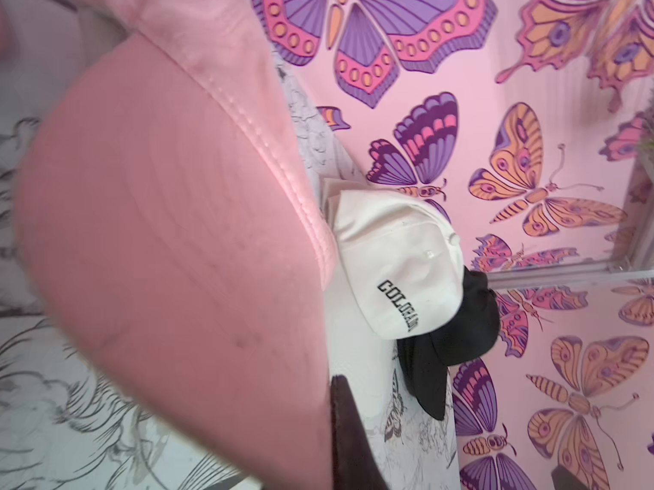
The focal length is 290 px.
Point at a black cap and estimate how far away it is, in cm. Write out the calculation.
Location: (463, 339)
Endpoints: (410, 393), (487, 281)
Size in pixels = sqrt((487 - 410)**2 + (393 - 281)**2) = 136 px
True size ~ 19.4 cm
Distance from the camera = focal length * true size / size in pixels = 290 * 19.4 / 136 = 41.4 cm
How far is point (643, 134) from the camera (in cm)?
39.0
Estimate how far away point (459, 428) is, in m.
0.675
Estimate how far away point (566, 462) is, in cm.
56.0
